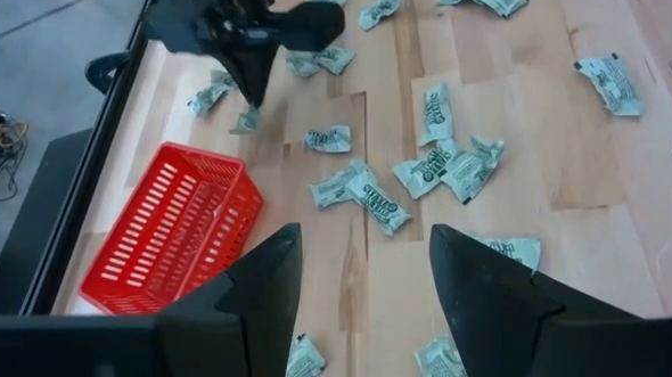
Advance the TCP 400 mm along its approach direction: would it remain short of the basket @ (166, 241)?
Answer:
No
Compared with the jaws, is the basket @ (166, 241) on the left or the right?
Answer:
Left
